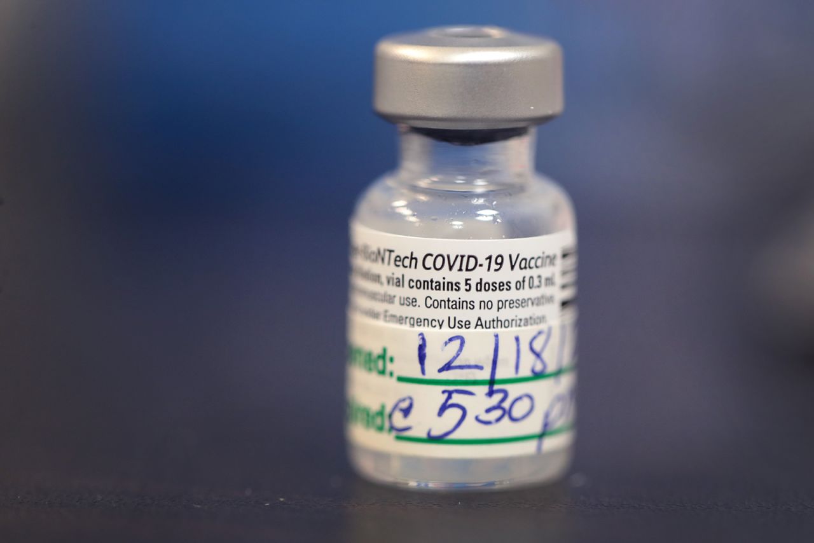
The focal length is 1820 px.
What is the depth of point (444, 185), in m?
0.134
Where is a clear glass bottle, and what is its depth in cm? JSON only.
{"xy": [465, 189], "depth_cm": 13.4}
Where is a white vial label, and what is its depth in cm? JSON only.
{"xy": [461, 344], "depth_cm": 13.2}
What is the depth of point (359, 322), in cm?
13.6
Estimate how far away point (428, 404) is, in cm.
13.3
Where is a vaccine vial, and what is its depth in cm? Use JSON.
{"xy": [463, 270], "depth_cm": 13.1}
